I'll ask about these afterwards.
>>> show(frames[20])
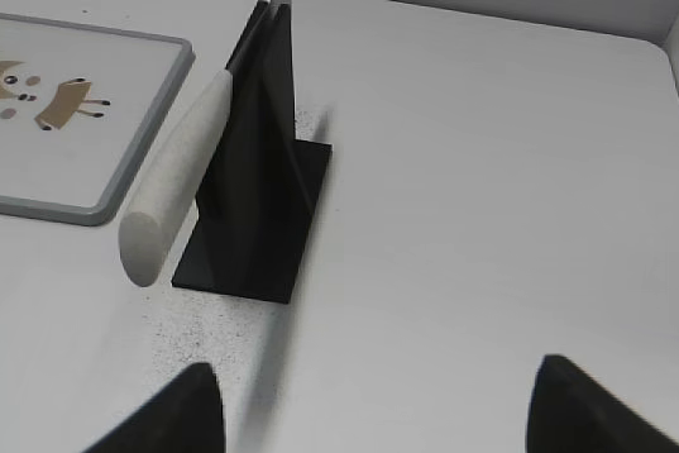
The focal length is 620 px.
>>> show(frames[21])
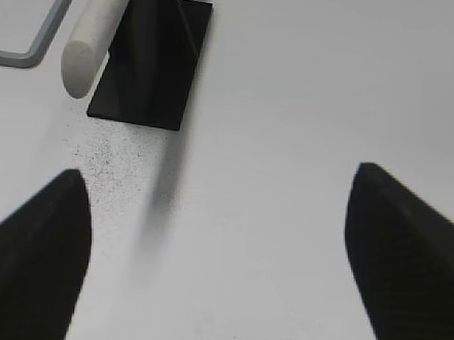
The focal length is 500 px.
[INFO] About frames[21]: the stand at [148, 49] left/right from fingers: 0.05 m to the left
